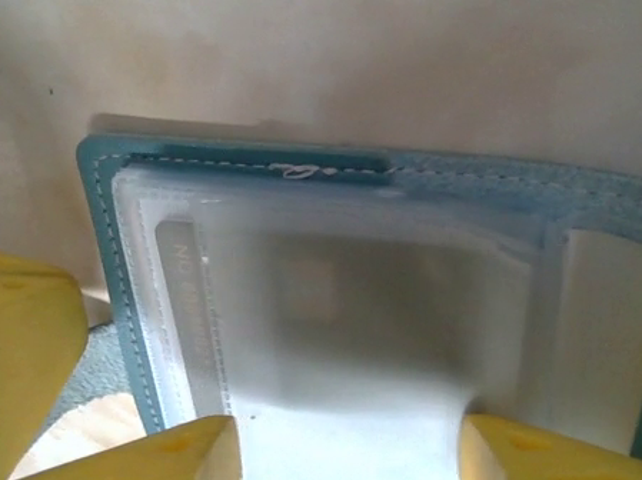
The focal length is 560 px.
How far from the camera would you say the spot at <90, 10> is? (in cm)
9.4 cm or so.
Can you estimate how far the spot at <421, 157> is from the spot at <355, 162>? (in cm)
I get 1.0 cm.
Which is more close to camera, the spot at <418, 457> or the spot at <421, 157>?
The spot at <421, 157> is nearer the lens.
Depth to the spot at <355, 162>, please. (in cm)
Approximately 8.7 cm.
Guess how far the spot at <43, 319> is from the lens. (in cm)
The depth is 10.3 cm.
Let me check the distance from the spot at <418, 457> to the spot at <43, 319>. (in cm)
About 7.4 cm.
